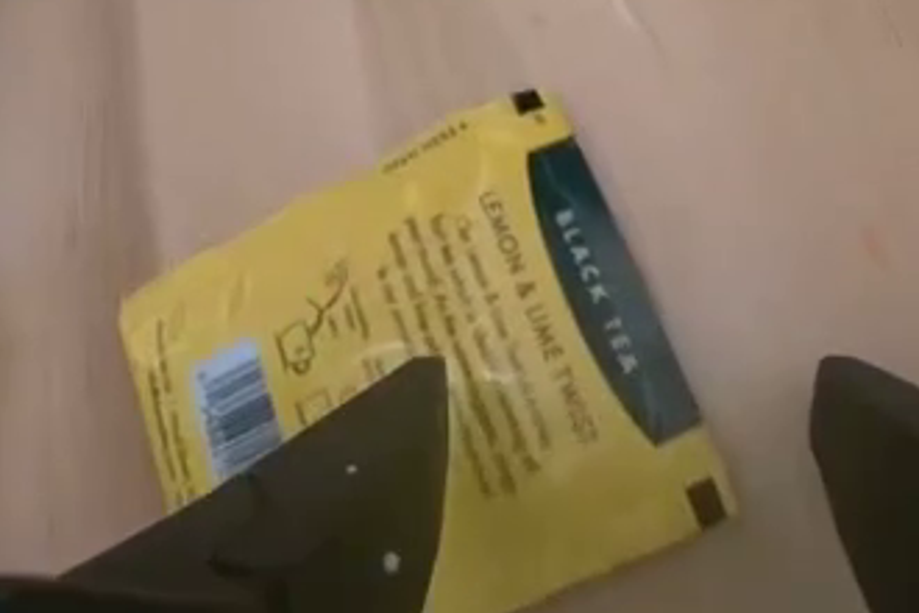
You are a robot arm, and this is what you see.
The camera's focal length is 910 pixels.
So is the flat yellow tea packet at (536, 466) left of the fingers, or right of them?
Left!

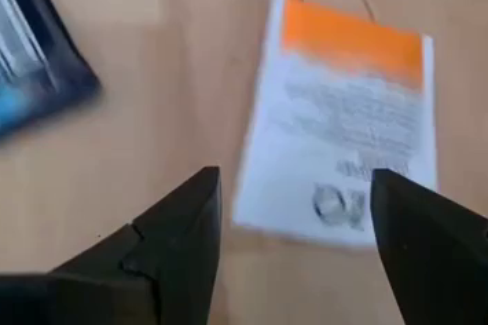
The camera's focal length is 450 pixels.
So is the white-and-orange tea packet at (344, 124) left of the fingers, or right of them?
Right!

